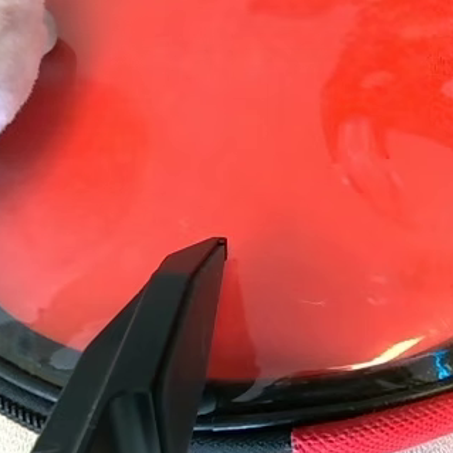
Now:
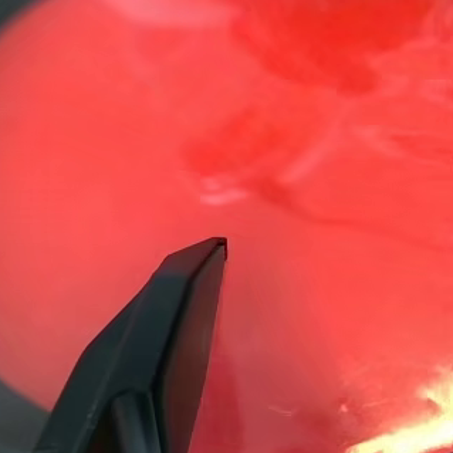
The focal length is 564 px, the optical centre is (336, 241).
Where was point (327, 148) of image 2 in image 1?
[321, 57]
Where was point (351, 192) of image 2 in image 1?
[349, 93]
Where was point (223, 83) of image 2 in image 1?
[215, 11]
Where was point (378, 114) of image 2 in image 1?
[366, 20]
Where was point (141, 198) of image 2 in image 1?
[149, 123]
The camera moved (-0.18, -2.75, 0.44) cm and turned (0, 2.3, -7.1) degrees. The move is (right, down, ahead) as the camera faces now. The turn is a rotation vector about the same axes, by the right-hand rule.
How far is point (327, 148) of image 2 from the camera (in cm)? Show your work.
In image 1: (321, 57)
Lens distortion: small
With the camera's turn undone = (321, 57) rotated by (0, -2.3, 7.1) degrees = (321, 55)
Parallax in y = 55 - 148 = -93 px
Pixels from centre = 55 - 241 = -186 px
Depth = (focal length · move down - pixels from centre · move ahead) / parallax = (564 · (-2.75) - (-186) · 0.44) / (-93) = (-1551 - (-81.84)) / (-93) = -1469.16 / (-93) = 15.8 cm
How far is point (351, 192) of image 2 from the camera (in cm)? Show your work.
In image 1: (349, 93)
Lens distortion: small
With the camera's turn undone = (349, 93) rotated by (0, -2.3, 7.1) degrees = (345, 94)
Parallax in y = 94 - 192 = -98 px
Pixels from centre = 94 - 241 = -147 px
Depth = (focal length · move down - pixels from centre · move ahead) / parallax = (564 · (-2.75) - (-147) · 0.44) / (-98) = (-1551 - (-64.68)) / (-98) = -1486.32 / (-98) = 15.2 cm
